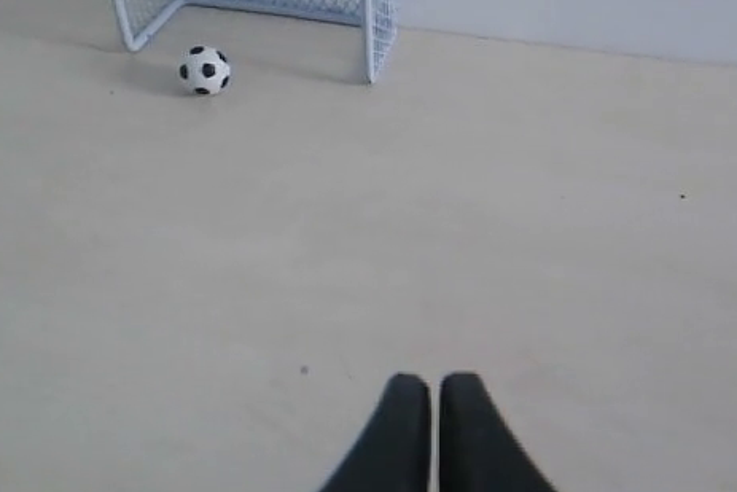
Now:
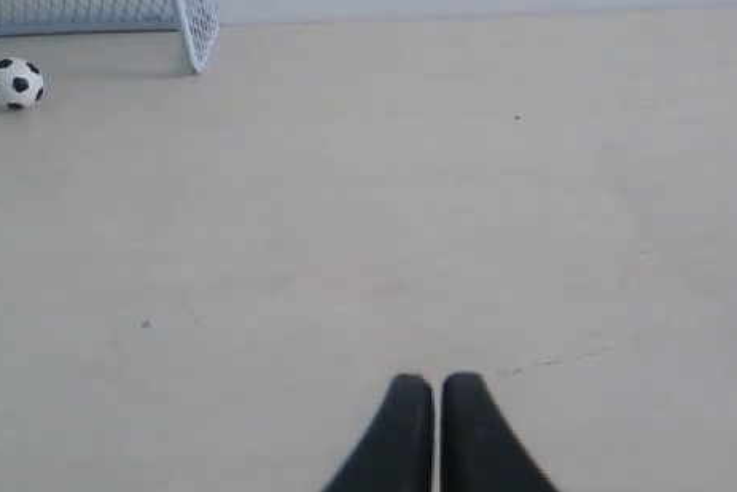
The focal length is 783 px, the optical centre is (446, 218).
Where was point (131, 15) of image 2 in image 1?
[316, 4]
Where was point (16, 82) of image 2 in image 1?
[205, 67]
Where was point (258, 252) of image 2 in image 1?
[411, 309]
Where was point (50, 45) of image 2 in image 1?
[237, 22]
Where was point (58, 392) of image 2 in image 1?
[223, 427]
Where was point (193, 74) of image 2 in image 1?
[368, 83]
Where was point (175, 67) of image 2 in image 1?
[353, 72]
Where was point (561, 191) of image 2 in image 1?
[716, 300]
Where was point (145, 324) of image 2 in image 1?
[303, 370]
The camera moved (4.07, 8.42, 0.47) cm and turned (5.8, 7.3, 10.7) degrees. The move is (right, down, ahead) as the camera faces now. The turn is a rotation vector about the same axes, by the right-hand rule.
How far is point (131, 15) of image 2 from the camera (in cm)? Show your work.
In image 1: (316, 4)
Lens distortion: small
With the camera's turn undone = (316, 4) rotated by (-5.8, -7.3, -10.7) degrees = (184, 119)
Disparity in y = 119 - 15 = 104 px
Pixels from centre = 119 - 218 = -99 px
Depth = (focal length * move down - pixels from centre * move ahead) / disparity = (783 * 8.42 - (-99) * 0.47) / 104 = (6592.86 - (-46.53)) / 104 = 6639.39 / 104 = 63.8 cm
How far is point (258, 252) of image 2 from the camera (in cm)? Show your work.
In image 1: (411, 309)
Lens distortion: small
With the camera's turn undone = (411, 309) rotated by (-5.8, -7.3, -10.7) degrees = (335, 406)
Disparity in y = 406 - 252 = 154 px
Pixels from centre = 406 - 218 = 188 px
Depth = (focal length * move down - pixels from centre * move ahead) / disparity = (783 * 8.42 - 188 * 0.47) / 154 = (6592.86 - 88.36) / 154 = 6504.5 / 154 = 42.2 cm
